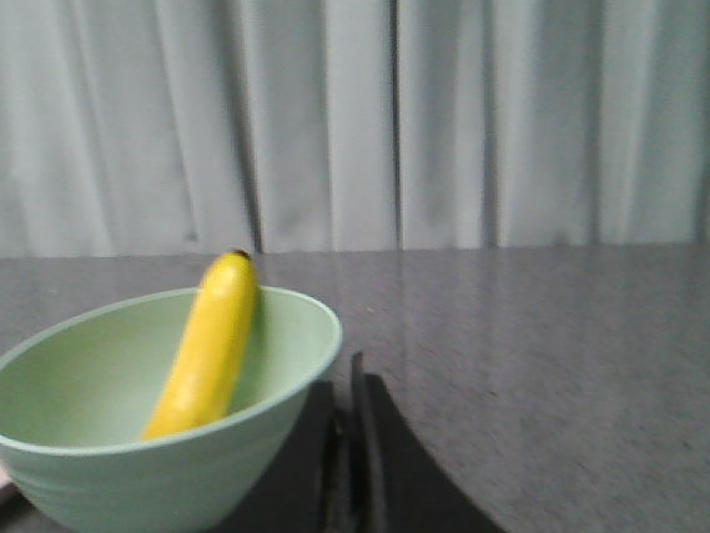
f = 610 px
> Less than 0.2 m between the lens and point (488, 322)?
Nope.
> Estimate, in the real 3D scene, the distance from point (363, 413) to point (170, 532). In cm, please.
Approximately 24.8 cm.
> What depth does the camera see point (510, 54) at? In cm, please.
The camera is 70.5 cm from point (510, 54).
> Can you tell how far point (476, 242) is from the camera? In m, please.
About 0.795 m from the camera.
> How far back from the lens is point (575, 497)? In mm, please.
Estimated at 356 mm.
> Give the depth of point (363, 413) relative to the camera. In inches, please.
3.8 in from the camera.
